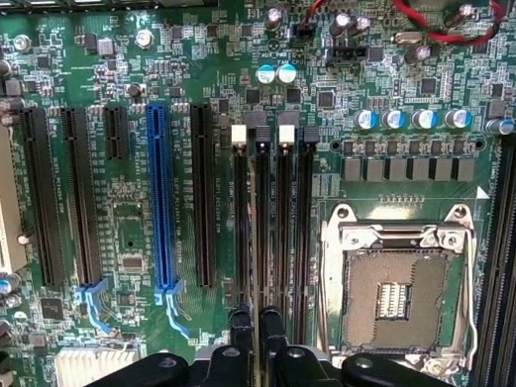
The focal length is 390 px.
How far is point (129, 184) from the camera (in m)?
0.195
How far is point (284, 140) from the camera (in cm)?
16.7
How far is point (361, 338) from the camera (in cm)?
20.4
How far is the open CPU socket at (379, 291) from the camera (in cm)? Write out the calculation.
Real span ≈ 7.8 cm
Endpoints: (319, 291), (470, 291)
Span in the image = 470 - 319 = 151 px
Depth = focal length × real span / span in the image = 390 × 7.8 / 151 = 20.1 cm
